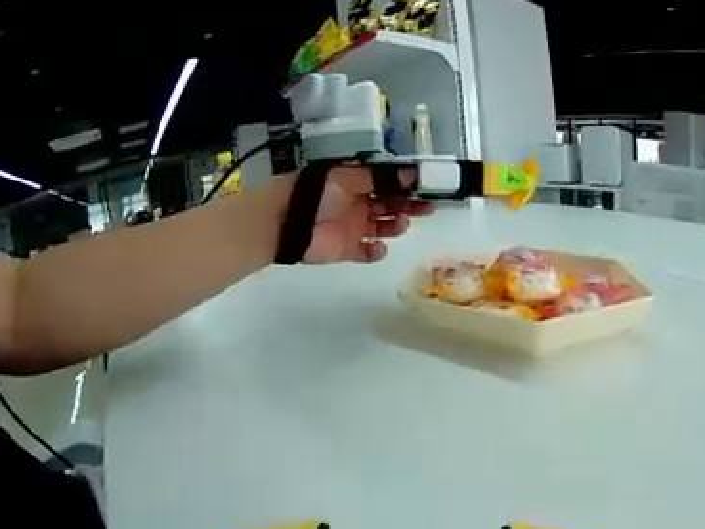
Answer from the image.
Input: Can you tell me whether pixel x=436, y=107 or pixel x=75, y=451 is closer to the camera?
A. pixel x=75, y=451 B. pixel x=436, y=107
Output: A
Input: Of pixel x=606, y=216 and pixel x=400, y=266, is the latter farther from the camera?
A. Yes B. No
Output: B
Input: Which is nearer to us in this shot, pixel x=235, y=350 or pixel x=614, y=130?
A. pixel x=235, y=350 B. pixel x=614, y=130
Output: A
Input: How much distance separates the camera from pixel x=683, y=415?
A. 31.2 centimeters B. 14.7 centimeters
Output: B
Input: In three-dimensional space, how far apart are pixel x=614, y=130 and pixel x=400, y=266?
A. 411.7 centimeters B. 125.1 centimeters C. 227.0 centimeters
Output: C
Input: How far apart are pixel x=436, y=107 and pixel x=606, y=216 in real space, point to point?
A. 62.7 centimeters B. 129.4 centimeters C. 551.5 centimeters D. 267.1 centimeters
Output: A
